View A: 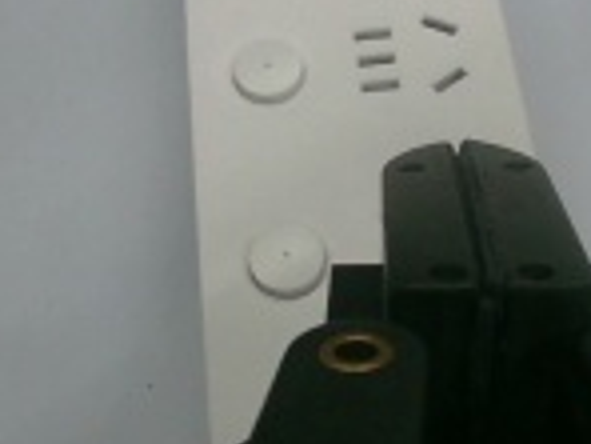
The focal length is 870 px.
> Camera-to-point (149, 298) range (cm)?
It's about 19.8cm away.
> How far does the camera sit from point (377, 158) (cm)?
That's 17.3cm.
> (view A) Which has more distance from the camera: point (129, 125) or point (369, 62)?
point (129, 125)
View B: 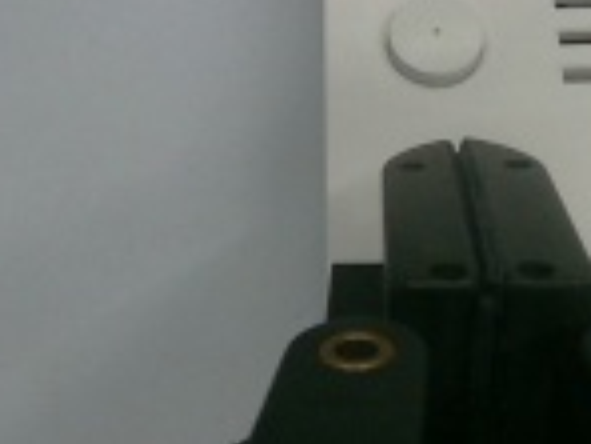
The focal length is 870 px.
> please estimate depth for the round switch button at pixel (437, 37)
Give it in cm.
Its depth is about 12.9cm.
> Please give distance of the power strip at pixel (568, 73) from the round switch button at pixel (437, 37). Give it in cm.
Just about 2.1cm.
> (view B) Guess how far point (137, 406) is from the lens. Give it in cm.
Depth: 14.5cm.
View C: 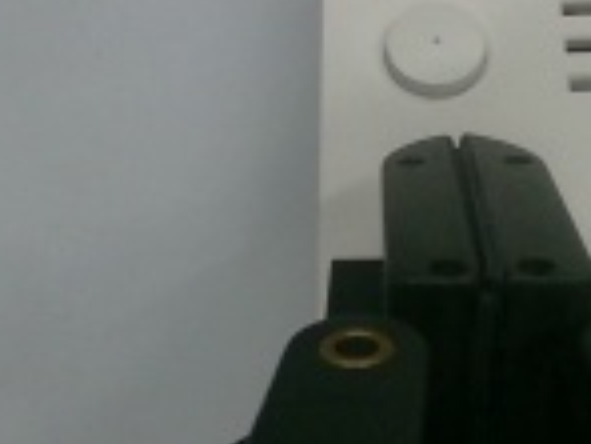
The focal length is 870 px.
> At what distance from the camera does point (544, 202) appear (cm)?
Looks like 9.0cm.
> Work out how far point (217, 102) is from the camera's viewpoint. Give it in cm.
16.4cm, roughly.
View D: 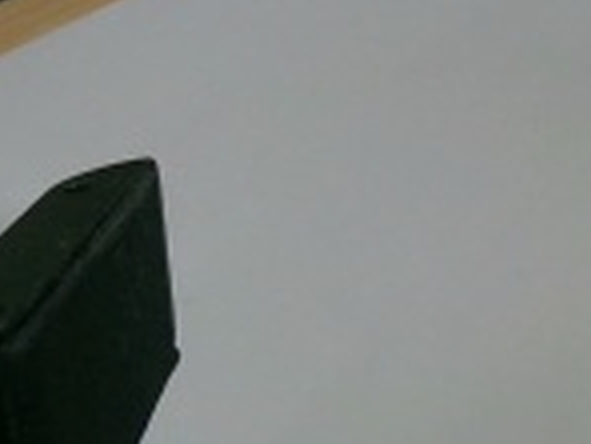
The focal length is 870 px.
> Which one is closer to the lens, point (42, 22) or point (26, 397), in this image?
I'd say point (26, 397).
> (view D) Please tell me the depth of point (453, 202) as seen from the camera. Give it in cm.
The depth is 33.5cm.
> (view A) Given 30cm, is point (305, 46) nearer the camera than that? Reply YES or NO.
YES
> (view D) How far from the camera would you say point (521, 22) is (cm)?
Point (521, 22) sits about 44.2cm away.
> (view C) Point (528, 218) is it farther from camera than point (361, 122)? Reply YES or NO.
NO
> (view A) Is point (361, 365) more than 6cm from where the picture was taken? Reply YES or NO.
YES
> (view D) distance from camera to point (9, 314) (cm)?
7.6cm.
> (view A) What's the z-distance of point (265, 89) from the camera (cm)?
Maybe 18.0cm.
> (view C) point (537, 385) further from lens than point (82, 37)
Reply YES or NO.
NO
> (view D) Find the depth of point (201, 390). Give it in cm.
27.8cm from the camera.
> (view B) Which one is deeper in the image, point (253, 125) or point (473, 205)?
I think point (253, 125).
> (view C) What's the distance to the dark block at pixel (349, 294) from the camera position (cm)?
Maybe 9.0cm.
